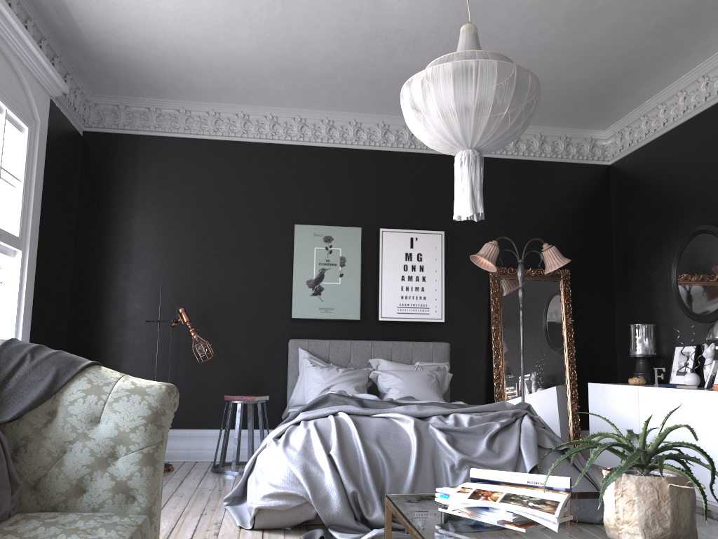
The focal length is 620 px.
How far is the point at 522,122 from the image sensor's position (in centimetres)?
337

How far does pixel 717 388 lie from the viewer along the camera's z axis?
4.78 metres

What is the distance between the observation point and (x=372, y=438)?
4146 mm

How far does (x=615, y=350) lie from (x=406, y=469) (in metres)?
4.33

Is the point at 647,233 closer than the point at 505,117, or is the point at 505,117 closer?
the point at 505,117

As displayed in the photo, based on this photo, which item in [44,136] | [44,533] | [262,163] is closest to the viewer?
[44,533]

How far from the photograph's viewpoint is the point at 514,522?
1.80 meters

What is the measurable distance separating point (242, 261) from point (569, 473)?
4107 millimetres

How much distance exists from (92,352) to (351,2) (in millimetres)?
4341

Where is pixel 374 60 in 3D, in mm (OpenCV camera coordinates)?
(150, -2107, 5907)

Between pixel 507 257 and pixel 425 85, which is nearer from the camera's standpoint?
pixel 425 85

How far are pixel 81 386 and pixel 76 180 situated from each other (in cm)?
464

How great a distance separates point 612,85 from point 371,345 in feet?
12.1

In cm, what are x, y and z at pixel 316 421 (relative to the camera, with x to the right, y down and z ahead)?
(-30, 98, 436)

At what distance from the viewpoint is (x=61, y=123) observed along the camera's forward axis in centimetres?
614

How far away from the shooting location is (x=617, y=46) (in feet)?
18.3

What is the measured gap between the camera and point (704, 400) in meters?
4.90

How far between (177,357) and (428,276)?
291cm

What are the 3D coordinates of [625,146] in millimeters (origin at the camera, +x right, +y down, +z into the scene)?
(3102, -1576, 7229)

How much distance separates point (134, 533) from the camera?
2.30 meters

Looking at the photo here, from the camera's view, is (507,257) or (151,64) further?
(507,257)

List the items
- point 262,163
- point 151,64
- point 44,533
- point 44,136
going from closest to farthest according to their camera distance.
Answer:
point 44,533, point 44,136, point 151,64, point 262,163

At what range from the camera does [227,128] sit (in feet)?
22.9
